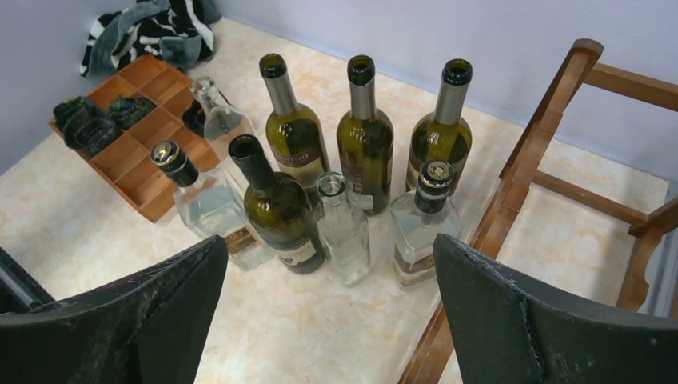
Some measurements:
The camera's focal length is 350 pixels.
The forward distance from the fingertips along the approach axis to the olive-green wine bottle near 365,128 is 246 mm.
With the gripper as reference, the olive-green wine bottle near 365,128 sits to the right.
